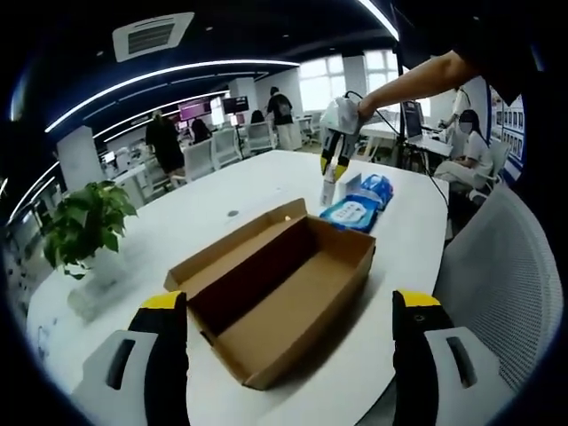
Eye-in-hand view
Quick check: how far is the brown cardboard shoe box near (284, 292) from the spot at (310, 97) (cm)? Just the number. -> 604
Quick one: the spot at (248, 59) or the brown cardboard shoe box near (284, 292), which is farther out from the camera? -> spot at (248, 59)
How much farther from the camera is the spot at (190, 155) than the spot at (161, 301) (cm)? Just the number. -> 172
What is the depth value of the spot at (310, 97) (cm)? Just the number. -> 506
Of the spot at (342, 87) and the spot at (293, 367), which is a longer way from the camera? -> spot at (342, 87)
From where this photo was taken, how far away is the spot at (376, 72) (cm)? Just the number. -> 351
